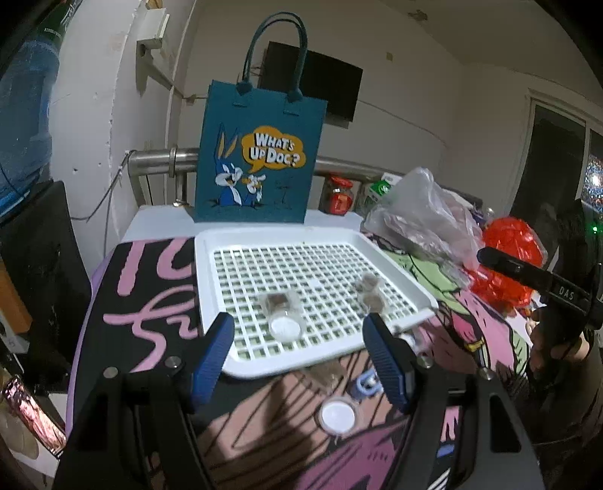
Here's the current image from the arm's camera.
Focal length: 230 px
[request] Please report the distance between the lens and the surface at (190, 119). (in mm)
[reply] 1275 mm
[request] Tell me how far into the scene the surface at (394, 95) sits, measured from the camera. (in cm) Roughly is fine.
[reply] 168 cm
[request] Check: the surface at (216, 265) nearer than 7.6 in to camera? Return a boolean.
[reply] False
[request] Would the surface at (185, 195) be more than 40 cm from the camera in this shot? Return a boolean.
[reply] True
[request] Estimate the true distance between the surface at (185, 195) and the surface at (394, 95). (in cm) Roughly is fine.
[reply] 215 cm
